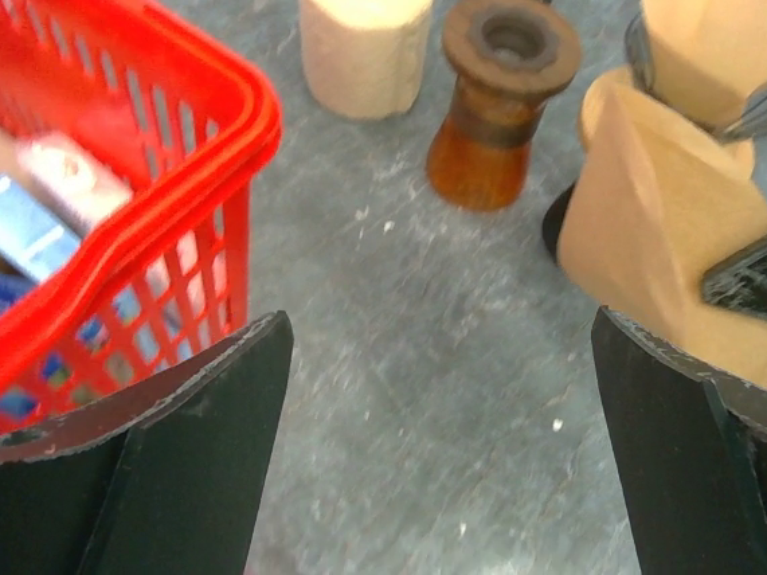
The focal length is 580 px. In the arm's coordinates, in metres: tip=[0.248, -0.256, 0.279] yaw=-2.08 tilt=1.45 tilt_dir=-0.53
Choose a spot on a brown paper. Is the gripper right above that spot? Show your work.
Brown paper: pixel (735, 31)
Going straight down, the gripper lands at: (380, 503)
Error right in the picture ≈ 0.189 m
Error up in the picture ≈ 0.236 m
Picture right, in the arm's axes = (cos(yaw), sin(yaw)) = (cos(-2.08), sin(-2.08)) = (-0.487, -0.873)
Picture up, in the arm's axes = (-sin(yaw), cos(yaw)) = (0.873, -0.487)
Move = error right * picture right + error up * picture up = 0.189 * (-0.487, -0.873) + 0.236 * (0.873, -0.487) = (0.114, -0.280) m
Target = tip + move = (0.248, -0.256) + (0.114, -0.280) = (0.362, -0.536) m
Distance to move = sqrt(0.114^2 + (-0.280)^2) = 0.302 m
Lined up (within 0.02 m)? 0.302 >= 0.02, so no
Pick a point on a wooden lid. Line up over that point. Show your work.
Wooden lid: pixel (509, 40)
Going straight down, the gripper lands at: (380, 503)
Error right in the picture ≈ 0.069 m
Error up in the picture ≈ 0.291 m
Picture right, in the arm's axes = (cos(yaw), sin(yaw)) = (cos(-2.08), sin(-2.08)) = (-0.487, -0.873)
Picture up, in the arm's axes = (-sin(yaw), cos(yaw)) = (0.873, -0.487)
Move = error right * picture right + error up * picture up = 0.069 * (-0.487, -0.873) + 0.291 * (0.873, -0.487) = (0.220, -0.202) m
Target = tip + move = (0.248, -0.256) + (0.220, -0.202) = (0.468, -0.458) m
Distance to move = sqrt(0.220^2 + (-0.202)^2) = 0.299 m
Already lined up (within 0.02 m)? 0.299 >= 0.02, so no
